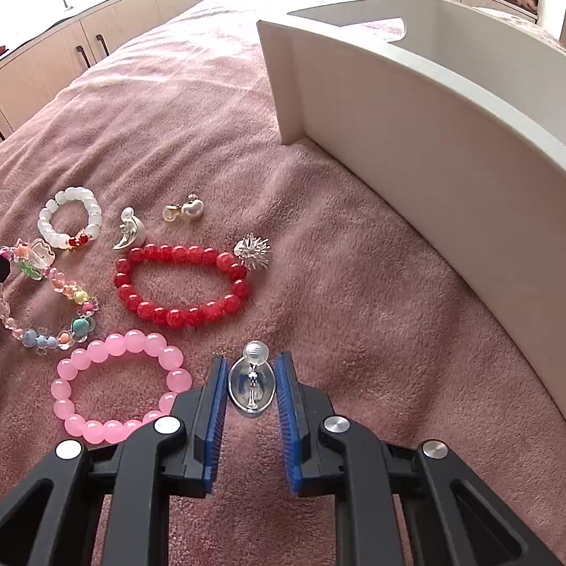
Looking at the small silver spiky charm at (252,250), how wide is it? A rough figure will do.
Approx. 19 mm

